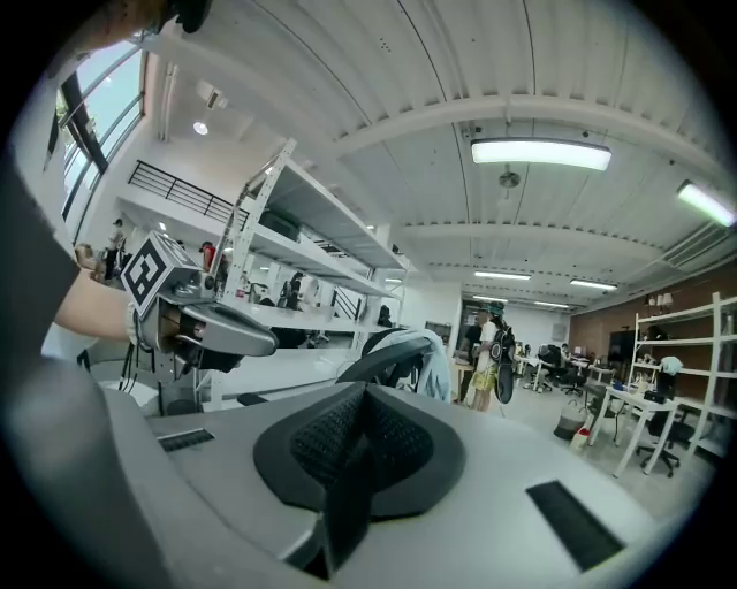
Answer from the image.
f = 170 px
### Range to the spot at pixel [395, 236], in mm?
3046 mm

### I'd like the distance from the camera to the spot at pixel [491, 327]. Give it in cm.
173.3 cm

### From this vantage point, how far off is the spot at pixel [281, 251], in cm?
100.2 cm

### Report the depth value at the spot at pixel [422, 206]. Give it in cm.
246.6 cm

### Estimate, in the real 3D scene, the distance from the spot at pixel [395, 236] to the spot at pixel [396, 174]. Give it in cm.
121.9 cm

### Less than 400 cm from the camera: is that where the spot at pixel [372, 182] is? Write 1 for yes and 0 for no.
1

